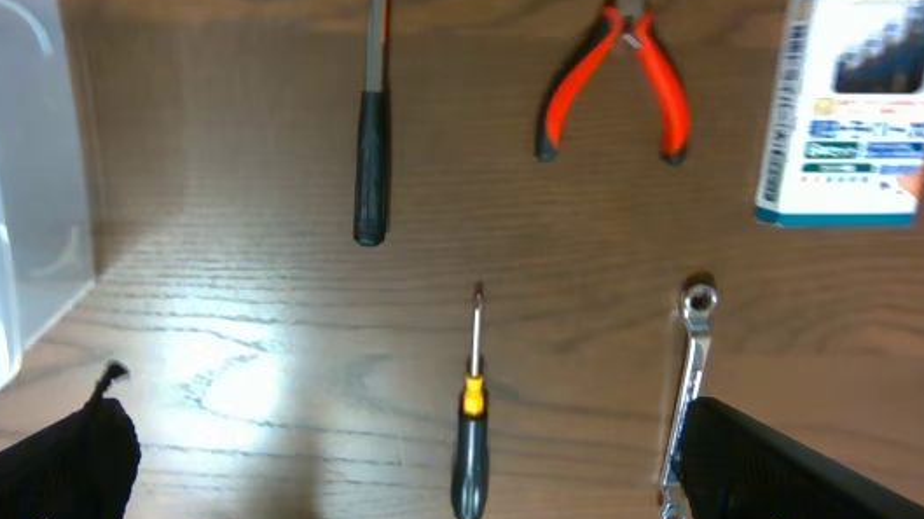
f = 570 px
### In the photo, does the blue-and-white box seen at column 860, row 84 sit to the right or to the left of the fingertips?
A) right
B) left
A

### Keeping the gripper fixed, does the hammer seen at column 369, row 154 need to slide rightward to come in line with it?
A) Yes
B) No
A

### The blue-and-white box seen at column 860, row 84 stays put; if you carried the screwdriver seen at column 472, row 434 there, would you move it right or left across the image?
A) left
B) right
B

